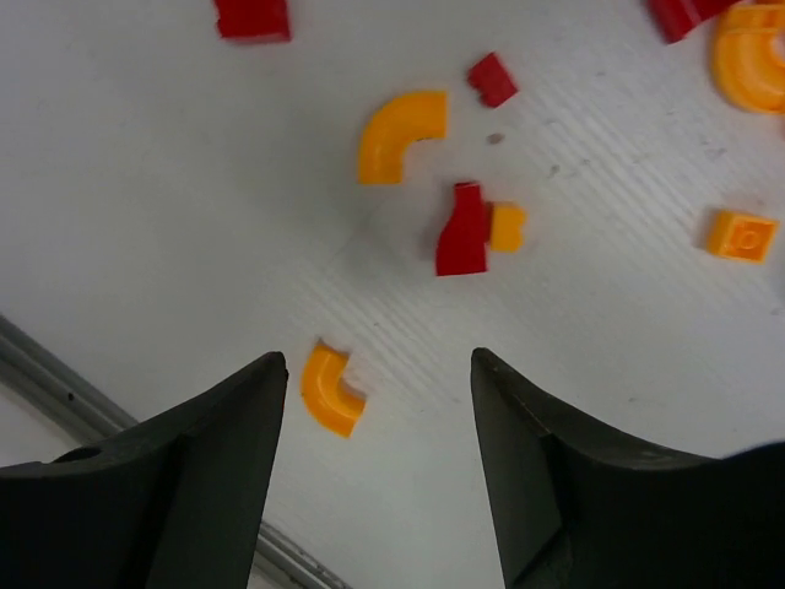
Query: So is the small orange brick at (740, 236) left of the fingers, or right of them?
Result: right
Query: What direction, left or right, puts the gripper in line with the metal rail?
Result: left
Query: The small orange brick at (740, 236): how far in front of the fingers, along the direction the hand points, in cm?
Result: 4.5 centimeters
Query: Report the distance the metal rail lies ahead of the fingertips along the gripper's heading. Answer in cm.
Result: 4.0 centimeters
